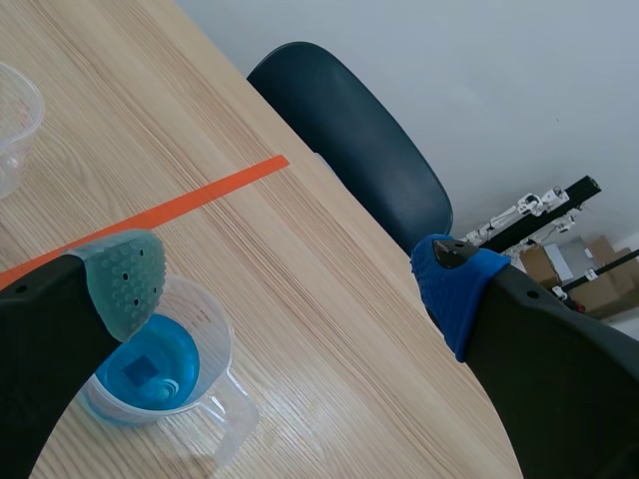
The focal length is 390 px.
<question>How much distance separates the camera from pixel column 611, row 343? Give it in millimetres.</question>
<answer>Pixel column 611, row 343 has a depth from the camera of 64 millimetres.</answer>
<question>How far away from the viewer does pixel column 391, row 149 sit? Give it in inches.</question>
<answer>In camera coordinates, pixel column 391, row 149 has a depth of 25.5 inches.</answer>
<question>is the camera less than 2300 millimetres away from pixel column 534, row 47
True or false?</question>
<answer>true</answer>
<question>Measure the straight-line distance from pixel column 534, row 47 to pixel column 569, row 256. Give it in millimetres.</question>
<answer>Pixel column 534, row 47 and pixel column 569, row 256 sit about 1556 millimetres from each other.</answer>
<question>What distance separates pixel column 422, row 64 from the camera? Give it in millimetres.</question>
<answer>The distance from the camera to pixel column 422, row 64 is 1283 millimetres.</answer>
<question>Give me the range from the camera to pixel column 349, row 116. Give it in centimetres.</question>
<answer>The depth of pixel column 349, row 116 is 64.8 centimetres.</answer>
